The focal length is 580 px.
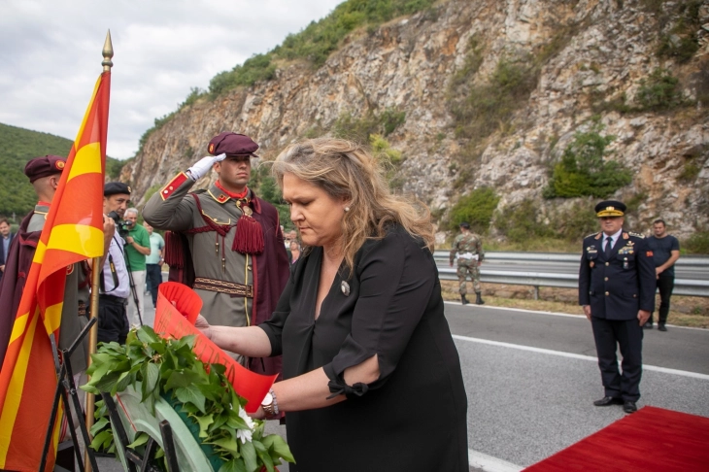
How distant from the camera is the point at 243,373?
1.63 meters

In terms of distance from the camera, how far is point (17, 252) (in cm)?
346

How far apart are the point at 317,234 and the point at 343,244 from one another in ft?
0.33

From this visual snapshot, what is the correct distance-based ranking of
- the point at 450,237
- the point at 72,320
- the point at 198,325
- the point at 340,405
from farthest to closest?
the point at 450,237 → the point at 72,320 → the point at 198,325 → the point at 340,405

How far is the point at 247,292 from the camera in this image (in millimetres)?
3791

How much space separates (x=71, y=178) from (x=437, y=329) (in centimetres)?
194

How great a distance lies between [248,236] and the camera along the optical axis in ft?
12.5

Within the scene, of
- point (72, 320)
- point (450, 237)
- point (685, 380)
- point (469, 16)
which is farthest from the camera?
point (469, 16)

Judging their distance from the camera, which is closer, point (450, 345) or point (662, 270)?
point (450, 345)

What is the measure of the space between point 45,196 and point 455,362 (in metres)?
3.05

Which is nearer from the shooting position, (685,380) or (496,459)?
(496,459)

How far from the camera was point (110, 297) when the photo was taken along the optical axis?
4.79m

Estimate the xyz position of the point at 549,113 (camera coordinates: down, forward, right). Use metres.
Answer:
(-5.09, 23.88, 8.07)

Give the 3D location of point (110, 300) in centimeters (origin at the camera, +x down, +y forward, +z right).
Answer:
(54, 479, -203)

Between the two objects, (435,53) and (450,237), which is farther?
(435,53)

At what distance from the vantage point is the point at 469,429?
4648 mm

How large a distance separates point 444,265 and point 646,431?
12.6 metres

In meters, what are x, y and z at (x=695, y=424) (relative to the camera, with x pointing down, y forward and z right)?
(1.21, 3.69, 2.19)

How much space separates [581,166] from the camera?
20797mm

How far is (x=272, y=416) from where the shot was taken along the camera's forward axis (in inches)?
69.9

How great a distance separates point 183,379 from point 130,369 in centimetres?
18

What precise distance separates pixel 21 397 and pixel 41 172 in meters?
1.53

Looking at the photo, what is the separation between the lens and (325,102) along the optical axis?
36688mm
